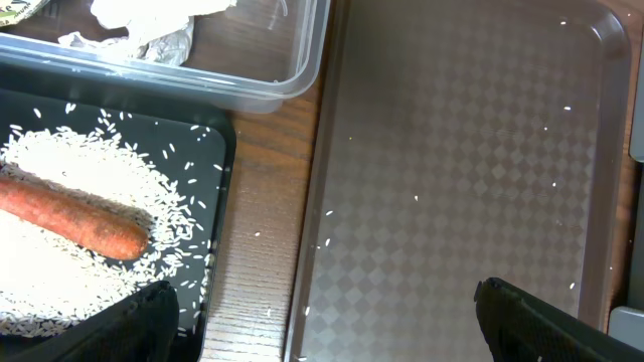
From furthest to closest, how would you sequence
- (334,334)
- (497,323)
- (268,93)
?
(334,334) → (268,93) → (497,323)

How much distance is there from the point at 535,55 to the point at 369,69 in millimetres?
172

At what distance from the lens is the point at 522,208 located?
0.31 m

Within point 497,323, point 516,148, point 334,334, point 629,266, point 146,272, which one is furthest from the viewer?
point 629,266

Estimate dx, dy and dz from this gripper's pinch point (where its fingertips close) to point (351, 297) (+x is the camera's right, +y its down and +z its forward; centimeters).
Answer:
(2.4, 6.3, 17.8)

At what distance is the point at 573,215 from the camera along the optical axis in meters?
0.32

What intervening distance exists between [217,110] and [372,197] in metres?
0.14

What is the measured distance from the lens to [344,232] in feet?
0.90

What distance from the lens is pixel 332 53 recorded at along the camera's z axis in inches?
10.75

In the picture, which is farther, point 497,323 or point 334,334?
point 334,334

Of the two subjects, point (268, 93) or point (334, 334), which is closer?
point (268, 93)

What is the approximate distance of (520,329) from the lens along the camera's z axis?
76mm

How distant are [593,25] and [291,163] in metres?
0.34

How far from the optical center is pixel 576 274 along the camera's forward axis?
1.046 ft

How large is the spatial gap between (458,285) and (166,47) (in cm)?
30.1

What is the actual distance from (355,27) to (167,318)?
26.2cm

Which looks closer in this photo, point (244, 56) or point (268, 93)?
point (268, 93)

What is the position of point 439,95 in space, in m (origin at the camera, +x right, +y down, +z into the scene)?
(0.103, -0.078, 0.292)

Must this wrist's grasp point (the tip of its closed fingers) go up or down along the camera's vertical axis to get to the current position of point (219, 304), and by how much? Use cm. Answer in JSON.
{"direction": "down", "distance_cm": 6.2}

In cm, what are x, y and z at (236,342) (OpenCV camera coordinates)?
(-6.9, 12.7, 25.6)

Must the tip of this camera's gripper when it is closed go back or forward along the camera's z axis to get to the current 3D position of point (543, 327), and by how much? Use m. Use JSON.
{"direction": "back", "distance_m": 0.027}

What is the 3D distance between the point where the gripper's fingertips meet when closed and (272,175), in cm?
17.7

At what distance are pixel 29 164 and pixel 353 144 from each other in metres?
0.24

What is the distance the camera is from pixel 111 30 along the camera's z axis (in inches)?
9.27

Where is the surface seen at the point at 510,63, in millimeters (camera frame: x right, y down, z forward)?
(177, -112, 308)

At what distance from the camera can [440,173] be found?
0.957 feet

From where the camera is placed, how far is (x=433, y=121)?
291mm
